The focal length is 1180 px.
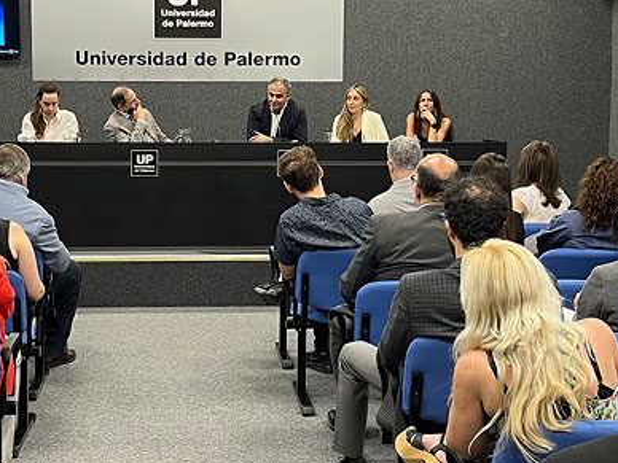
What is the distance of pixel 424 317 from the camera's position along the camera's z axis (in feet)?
11.8

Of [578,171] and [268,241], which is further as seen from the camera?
[578,171]

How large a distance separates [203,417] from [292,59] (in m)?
6.33

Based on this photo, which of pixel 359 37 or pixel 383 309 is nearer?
pixel 383 309

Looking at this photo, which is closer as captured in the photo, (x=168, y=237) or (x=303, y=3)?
(x=168, y=237)

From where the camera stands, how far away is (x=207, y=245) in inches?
326

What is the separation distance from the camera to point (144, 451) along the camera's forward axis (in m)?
4.80

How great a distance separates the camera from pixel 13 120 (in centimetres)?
1103

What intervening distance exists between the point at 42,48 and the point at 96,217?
3.34 m

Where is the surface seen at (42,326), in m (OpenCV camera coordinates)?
(-1.29, 0.46, 5.65)

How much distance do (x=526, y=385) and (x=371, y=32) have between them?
8.91m

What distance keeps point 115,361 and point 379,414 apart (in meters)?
2.07

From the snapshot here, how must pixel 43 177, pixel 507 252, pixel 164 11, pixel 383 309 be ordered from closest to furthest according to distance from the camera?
pixel 507 252, pixel 383 309, pixel 43 177, pixel 164 11

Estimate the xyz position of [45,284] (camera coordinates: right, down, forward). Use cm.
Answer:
(-130, 26, 573)

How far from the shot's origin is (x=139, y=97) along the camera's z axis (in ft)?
36.3

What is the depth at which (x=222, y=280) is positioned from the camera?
26.1ft

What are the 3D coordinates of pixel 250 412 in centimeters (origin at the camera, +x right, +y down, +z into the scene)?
(-27, 84, 541)

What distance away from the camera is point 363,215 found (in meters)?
5.67

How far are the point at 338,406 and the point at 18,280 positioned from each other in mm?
1409

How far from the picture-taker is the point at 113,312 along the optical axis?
7715 millimetres

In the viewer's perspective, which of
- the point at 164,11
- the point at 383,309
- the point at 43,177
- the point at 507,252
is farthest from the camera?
the point at 164,11

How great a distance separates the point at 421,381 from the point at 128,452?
1.68 metres

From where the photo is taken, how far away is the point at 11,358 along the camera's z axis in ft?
14.5
